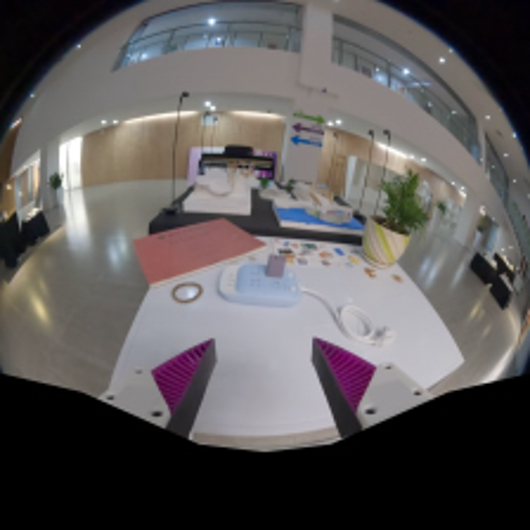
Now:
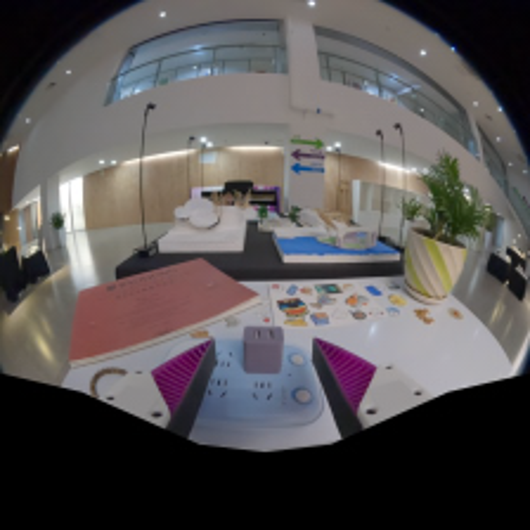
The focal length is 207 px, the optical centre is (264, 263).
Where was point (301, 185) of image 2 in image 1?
[298, 156]
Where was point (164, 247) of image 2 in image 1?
[189, 208]
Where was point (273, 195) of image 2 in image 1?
[270, 161]
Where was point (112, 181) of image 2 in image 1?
[111, 139]
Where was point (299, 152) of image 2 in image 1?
[300, 126]
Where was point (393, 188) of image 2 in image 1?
[388, 169]
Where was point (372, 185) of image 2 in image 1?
[367, 164]
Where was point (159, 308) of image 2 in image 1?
[206, 249]
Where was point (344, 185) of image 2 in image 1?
[340, 159]
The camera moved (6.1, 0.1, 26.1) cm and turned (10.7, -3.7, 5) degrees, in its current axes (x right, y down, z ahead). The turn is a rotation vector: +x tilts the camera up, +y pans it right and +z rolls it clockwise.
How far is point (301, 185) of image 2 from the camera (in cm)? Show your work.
Match in image 1: (298, 156)
Lens distortion: too large to triangulate
Depth ≈ 321.9 cm
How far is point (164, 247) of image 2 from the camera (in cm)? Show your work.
Match in image 1: (189, 208)
Lens distortion: too large to triangulate
Depth ≈ 73.3 cm
